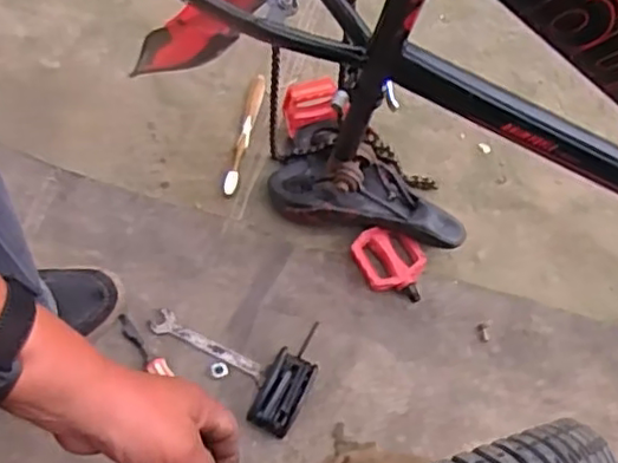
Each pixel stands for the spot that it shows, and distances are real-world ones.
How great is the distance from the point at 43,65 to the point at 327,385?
0.55 metres

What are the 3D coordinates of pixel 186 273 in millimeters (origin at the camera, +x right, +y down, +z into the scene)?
(-143, 49, 842)

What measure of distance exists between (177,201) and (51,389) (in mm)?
466

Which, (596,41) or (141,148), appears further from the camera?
(141,148)

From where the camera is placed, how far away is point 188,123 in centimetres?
90.9

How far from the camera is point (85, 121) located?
912mm

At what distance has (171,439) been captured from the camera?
45.9 cm

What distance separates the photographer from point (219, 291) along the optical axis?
83.7 cm

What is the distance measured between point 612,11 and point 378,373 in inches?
18.25

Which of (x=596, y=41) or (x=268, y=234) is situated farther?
(x=268, y=234)

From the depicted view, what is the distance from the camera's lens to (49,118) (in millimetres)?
910

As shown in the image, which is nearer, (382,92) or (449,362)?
(382,92)

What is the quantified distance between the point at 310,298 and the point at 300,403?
125mm

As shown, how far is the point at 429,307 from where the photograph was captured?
2.726 feet

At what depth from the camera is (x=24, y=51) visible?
935 mm

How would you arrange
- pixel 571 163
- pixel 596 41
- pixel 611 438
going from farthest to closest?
pixel 611 438
pixel 571 163
pixel 596 41

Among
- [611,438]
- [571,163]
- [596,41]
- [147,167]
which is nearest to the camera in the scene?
[596,41]

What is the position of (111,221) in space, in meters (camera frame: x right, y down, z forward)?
(-0.233, -0.012, 0.853)

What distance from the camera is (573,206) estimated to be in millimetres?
892

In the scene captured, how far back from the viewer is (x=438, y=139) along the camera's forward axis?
3.021 ft

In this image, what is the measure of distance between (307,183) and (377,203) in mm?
84

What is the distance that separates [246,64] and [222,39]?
369 millimetres

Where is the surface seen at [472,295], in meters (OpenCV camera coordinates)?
(0.187, 0.074, 0.841)
